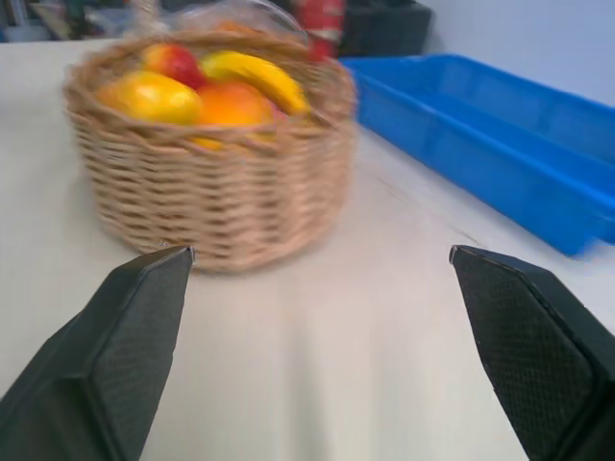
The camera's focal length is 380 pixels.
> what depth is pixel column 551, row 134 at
51.4cm
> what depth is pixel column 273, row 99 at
32.0cm
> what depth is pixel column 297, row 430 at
18.3cm
